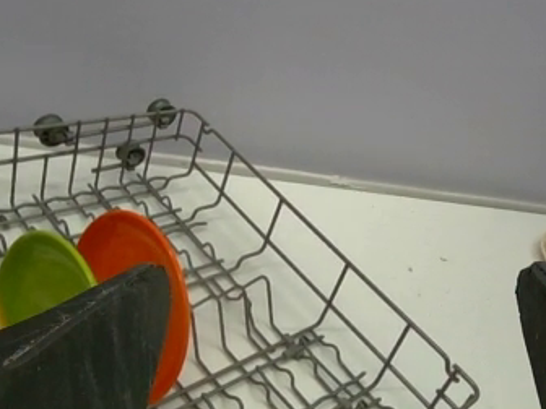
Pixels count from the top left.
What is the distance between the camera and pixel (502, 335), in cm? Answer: About 70.4 cm.
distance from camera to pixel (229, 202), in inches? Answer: Estimated at 28.2 in.
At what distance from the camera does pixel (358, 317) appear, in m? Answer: About 0.670 m.
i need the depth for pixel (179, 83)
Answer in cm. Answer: Depth: 75.7 cm.
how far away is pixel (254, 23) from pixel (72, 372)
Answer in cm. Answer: My estimate is 65.4 cm.
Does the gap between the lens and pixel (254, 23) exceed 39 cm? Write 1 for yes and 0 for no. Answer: 1
